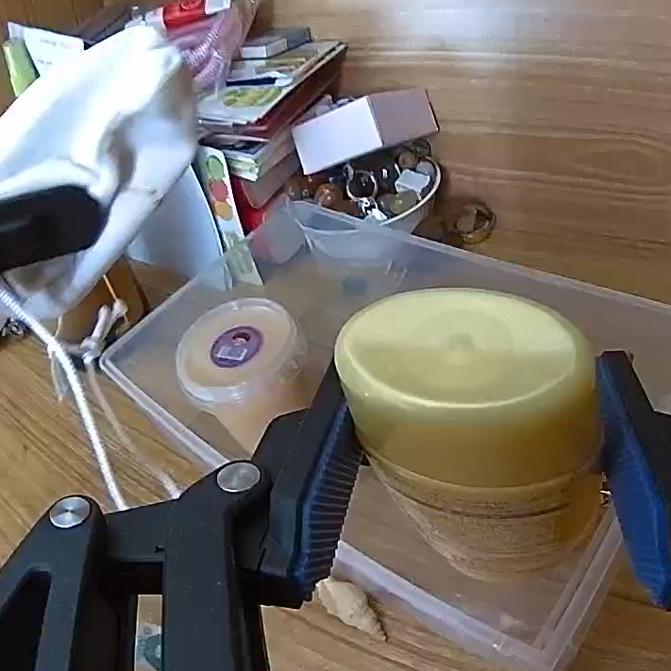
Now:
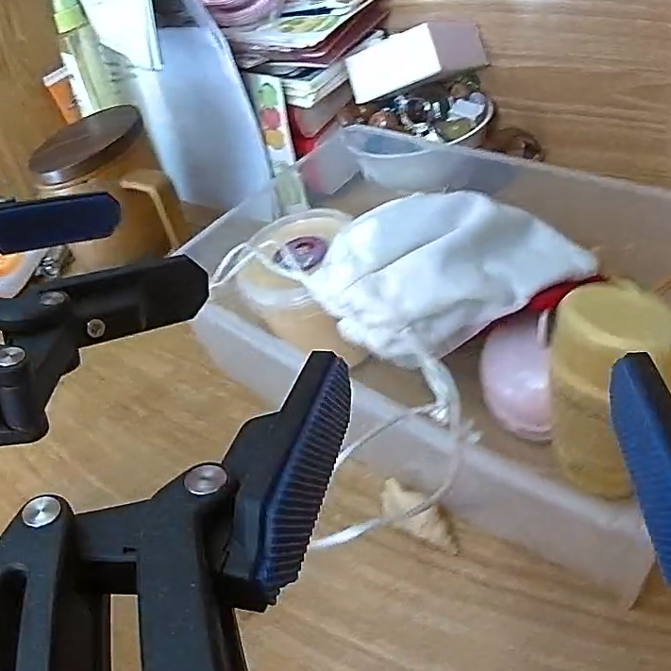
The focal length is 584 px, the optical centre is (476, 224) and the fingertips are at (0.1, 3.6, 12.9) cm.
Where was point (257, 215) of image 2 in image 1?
[212, 285]
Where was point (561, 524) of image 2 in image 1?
[477, 620]
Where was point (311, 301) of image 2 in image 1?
[249, 396]
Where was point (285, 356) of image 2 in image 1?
[214, 460]
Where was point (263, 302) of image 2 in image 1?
[201, 397]
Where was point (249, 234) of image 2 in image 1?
[195, 316]
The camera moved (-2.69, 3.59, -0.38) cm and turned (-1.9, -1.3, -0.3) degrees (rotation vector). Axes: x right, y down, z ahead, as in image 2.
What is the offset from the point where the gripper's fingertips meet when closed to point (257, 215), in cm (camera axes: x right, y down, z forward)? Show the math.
Match in image 1: (212, 285)
Lens distortion: too large to triangulate
Depth ≈ 31.1 cm
Right of the camera ≈ -12.3 cm
Down from the camera ≈ -0.5 cm
Offset = (right, down, depth) - fingertips = (-12.3, -0.5, 31.1) - (0.1, 3.6, 12.9) = (-12.4, -4.1, 18.2) cm
Between the fingers? no
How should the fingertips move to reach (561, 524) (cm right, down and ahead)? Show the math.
Match in image 1: (477, 620)
Lens distortion: too large to triangulate
Depth ≈ 16.5 cm
Right of the camera ≈ 2.7 cm
Down from the camera ≈ 9.4 cm
Offset = (right, down, depth) - fingertips = (2.7, 9.4, 16.5) - (0.1, 3.6, 12.9) = (2.6, 5.8, 3.6) cm
Between the fingers? no
